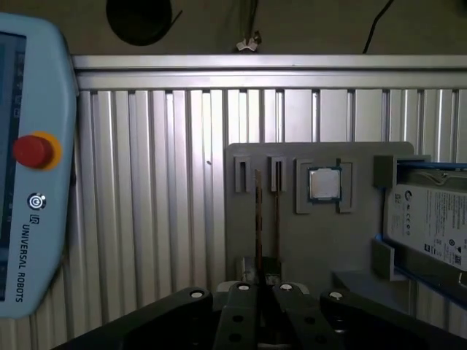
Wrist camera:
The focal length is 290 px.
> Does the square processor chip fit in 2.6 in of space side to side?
Yep
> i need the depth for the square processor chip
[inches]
12 in
